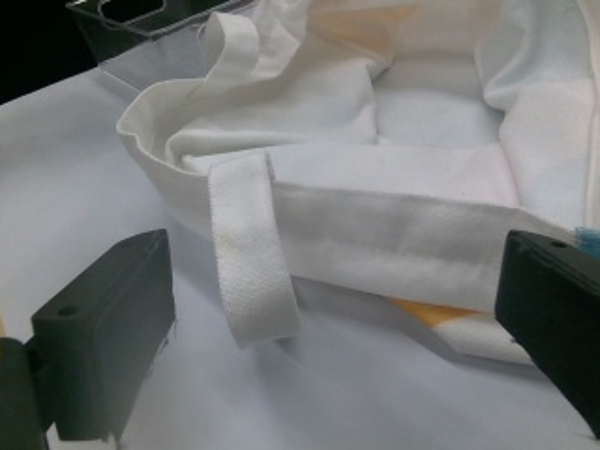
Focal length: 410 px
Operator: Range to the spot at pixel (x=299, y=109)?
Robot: 30 cm
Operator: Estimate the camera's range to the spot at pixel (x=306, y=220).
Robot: 16 cm
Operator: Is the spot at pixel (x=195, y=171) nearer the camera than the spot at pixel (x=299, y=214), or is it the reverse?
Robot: the spot at pixel (x=299, y=214)
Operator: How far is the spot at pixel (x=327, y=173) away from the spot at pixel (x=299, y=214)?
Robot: 6 cm
